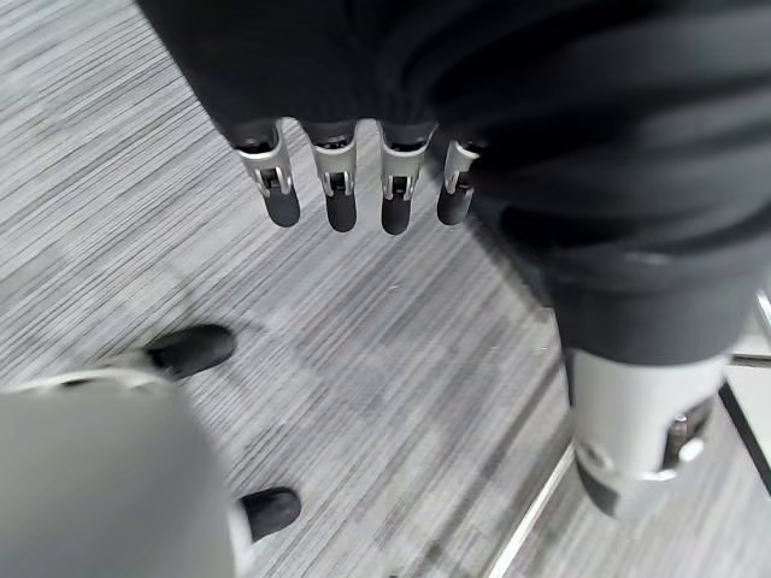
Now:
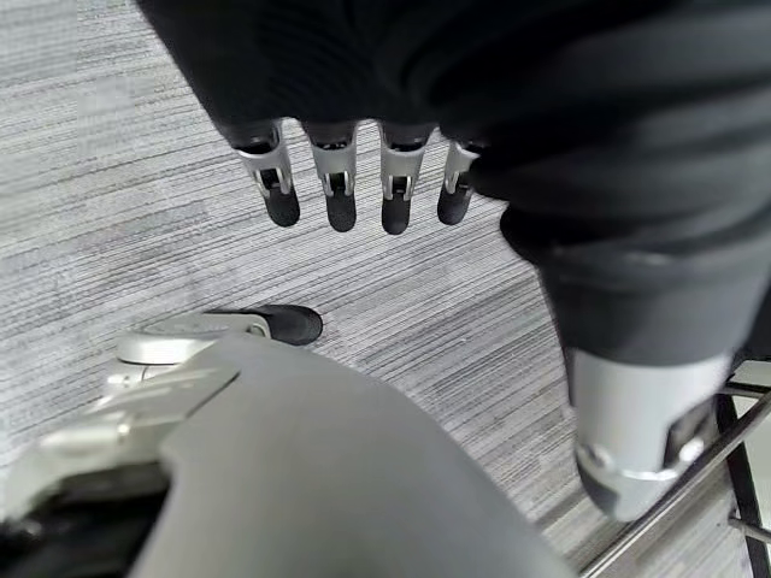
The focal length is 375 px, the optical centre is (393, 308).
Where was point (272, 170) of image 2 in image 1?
on the gripper
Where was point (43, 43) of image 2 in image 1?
out of view
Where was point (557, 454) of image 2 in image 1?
[519, 356]
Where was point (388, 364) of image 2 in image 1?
[329, 337]
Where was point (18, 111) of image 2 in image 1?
out of view
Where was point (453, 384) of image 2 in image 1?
[400, 332]
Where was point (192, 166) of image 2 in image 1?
[28, 215]
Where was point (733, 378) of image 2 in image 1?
hidden
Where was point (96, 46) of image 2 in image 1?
out of view
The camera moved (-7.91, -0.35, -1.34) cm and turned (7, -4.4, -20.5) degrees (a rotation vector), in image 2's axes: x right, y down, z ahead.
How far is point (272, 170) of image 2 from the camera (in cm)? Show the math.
Match in image 1: it moves with the camera, so can't triangulate
Depth by eye: about 13.7 cm
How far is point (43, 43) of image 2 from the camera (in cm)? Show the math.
Match in image 1: out of view, so can't triangulate
Depth by eye: about 48.9 cm
